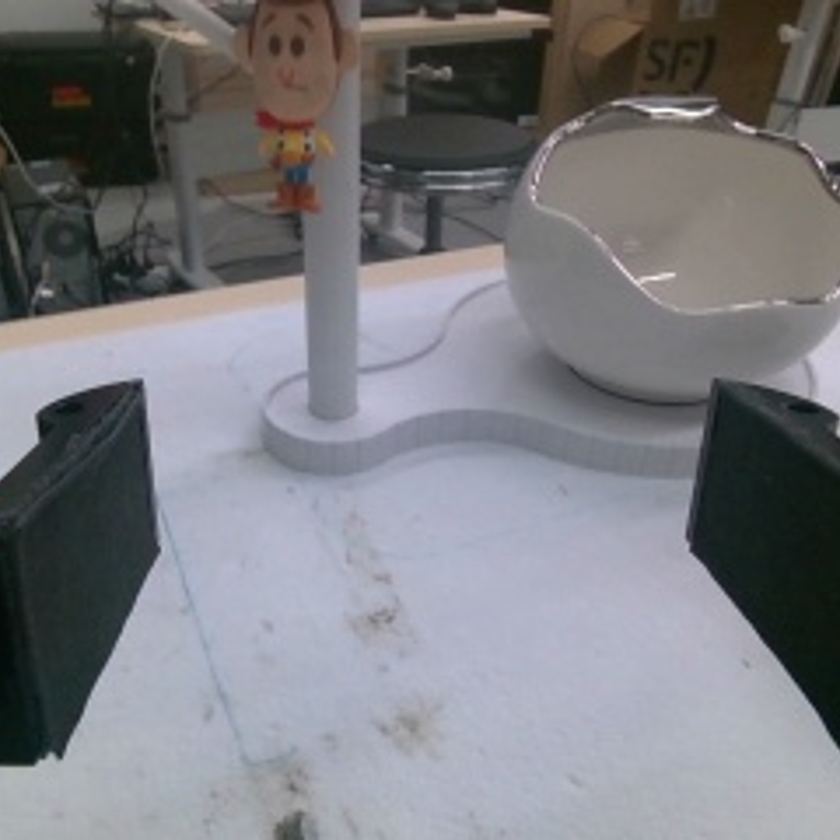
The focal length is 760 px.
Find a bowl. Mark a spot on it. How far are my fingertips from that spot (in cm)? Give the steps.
Where the fingertips would meet: at (427, 462), depth ≈ 11.2 cm
Bowl: at (687, 236), depth ≈ 35.1 cm
Ahead = object depth − fingertip depth = 35.1 − 11.2 = 23.9 cm
Right of the fingertips ≈ 14.4 cm
Down from the fingertips ≈ -9.1 cm
Straight-line distance = √(ahead² + right² + down²) = √(23.9² + 14.4² + (-9.1)²) = 29.3 cm
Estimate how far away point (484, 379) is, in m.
0.327
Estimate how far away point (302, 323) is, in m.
0.400
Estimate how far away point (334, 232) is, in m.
0.263
